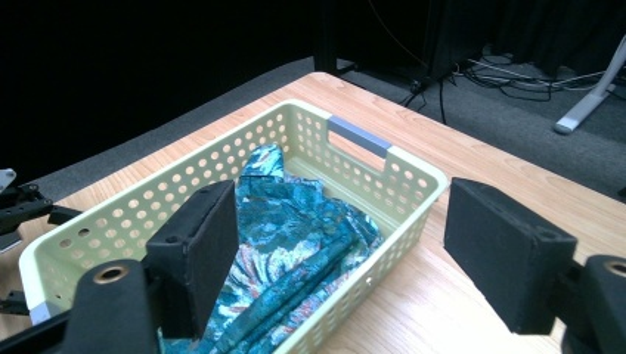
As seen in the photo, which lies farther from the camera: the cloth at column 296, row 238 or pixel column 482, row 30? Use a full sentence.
Of the pair the cloth at column 296, row 238 and pixel column 482, row 30, the one farther out is pixel column 482, row 30.
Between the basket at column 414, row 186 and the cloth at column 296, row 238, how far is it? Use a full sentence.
The estimated distance from the basket at column 414, row 186 to the cloth at column 296, row 238 is 11.9 centimetres.
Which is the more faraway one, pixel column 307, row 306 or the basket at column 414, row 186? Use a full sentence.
Of pixel column 307, row 306 and the basket at column 414, row 186, the one sitting further away is the basket at column 414, row 186.
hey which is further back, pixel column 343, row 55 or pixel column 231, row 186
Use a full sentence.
Of pixel column 343, row 55 and pixel column 231, row 186, the camera is farther from pixel column 343, row 55.
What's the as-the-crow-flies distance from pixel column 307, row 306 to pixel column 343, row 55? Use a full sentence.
The distance separating pixel column 307, row 306 and pixel column 343, row 55 is roughly 189.6 centimetres.
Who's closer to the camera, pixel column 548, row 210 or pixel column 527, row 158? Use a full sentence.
Between pixel column 548, row 210 and pixel column 527, row 158, the one closer to the camera is pixel column 548, row 210.
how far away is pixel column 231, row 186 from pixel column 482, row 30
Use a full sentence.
The 3D distance between pixel column 482, row 30 and pixel column 231, row 186 comes to 212.4 centimetres.
